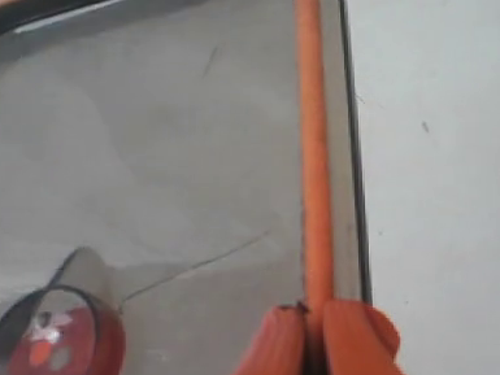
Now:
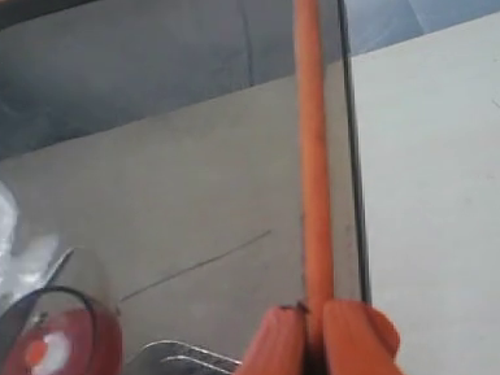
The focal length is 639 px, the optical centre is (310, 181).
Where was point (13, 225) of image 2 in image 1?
out of view
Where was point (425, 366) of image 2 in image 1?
out of view
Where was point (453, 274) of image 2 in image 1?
hidden
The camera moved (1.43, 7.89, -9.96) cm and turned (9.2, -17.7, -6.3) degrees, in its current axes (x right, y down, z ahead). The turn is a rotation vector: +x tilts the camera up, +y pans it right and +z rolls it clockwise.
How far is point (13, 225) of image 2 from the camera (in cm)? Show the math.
Match in image 1: out of view, so can't triangulate
Depth ≈ 23.4 cm
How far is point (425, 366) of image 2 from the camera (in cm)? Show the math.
Match in image 1: out of view, so can't triangulate
Depth ≈ 39.1 cm
